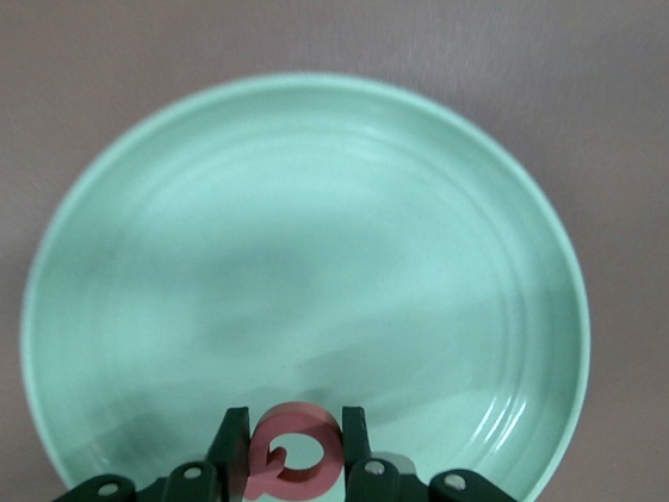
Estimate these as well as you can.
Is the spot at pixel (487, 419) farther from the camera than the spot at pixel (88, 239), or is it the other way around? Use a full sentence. Given the spot at pixel (487, 419) and the spot at pixel (88, 239), the farther one from the lens is the spot at pixel (487, 419).
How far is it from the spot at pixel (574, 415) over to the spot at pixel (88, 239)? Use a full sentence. A straight line from the spot at pixel (574, 415) to the spot at pixel (88, 239) would be 18.1 cm long.
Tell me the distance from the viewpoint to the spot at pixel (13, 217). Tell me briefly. The spot at pixel (13, 217) sits 17.1 cm from the camera.
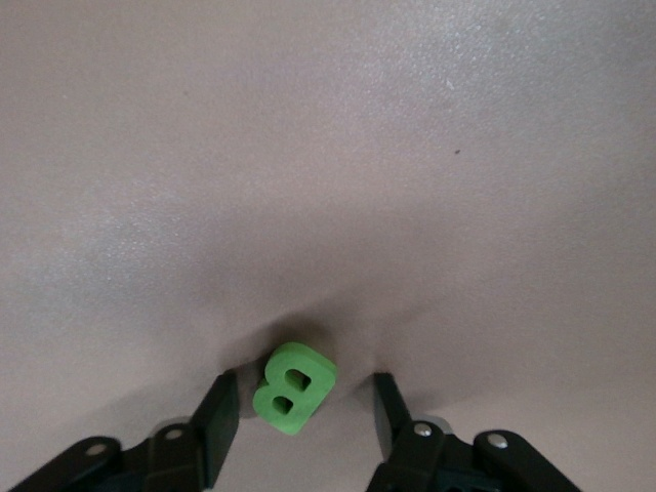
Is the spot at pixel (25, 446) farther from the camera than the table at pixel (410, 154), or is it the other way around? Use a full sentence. Given the spot at pixel (25, 446) and the table at pixel (410, 154), the farther one from the lens is the spot at pixel (25, 446).
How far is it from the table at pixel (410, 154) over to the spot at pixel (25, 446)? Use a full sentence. A straight line from the table at pixel (410, 154) to the spot at pixel (25, 446) would be 19.7 cm long.
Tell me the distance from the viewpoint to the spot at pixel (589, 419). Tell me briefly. The spot at pixel (589, 419) sits 15.1 cm from the camera.
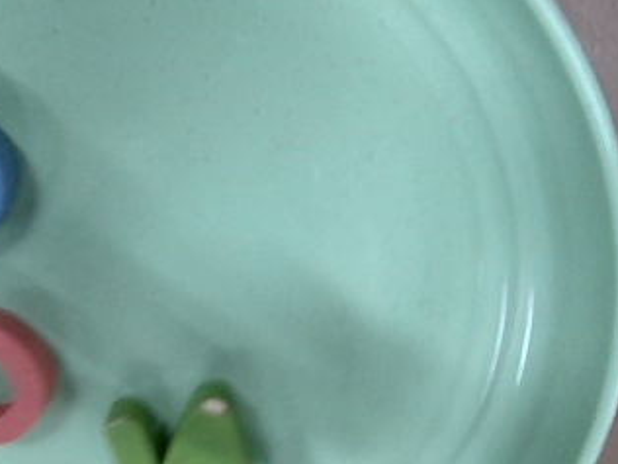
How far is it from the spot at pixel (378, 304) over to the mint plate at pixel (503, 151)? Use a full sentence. A straight line from the spot at pixel (378, 304) to the mint plate at pixel (503, 151) would be 3.9 cm long.
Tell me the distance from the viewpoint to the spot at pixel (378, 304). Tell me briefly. The spot at pixel (378, 304) sits 16.1 cm from the camera.
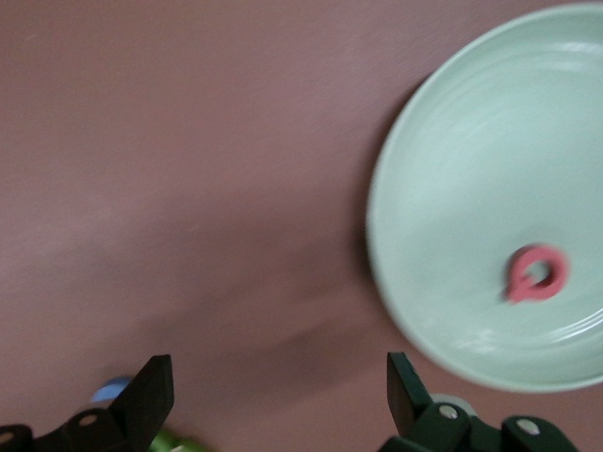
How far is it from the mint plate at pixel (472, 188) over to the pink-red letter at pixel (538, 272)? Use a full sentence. A straight line from the mint plate at pixel (472, 188) to the pink-red letter at pixel (538, 272) would be 6.3 cm long.
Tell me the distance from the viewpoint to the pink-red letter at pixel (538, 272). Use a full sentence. The pink-red letter at pixel (538, 272) sits 20.9 cm from the camera.
